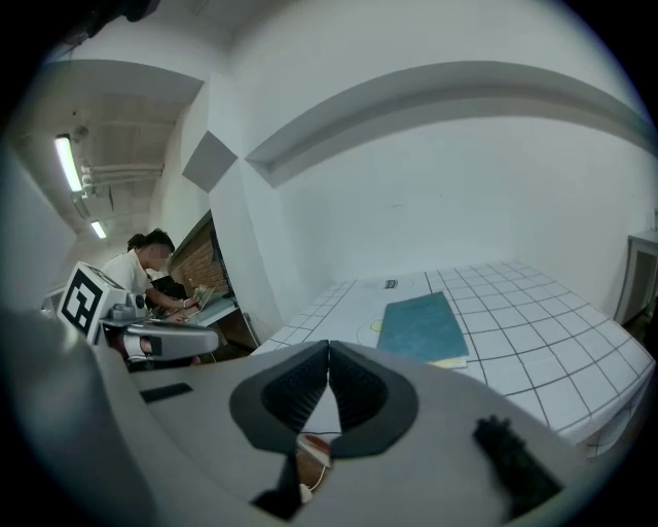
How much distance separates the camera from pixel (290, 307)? 30.8 inches
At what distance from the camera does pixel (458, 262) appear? 20.1 inches
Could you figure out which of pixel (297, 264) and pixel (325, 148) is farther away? pixel (297, 264)
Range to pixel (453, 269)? 20.0 inches
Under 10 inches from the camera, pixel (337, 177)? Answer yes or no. no
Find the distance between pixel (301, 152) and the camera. 26.0 inches
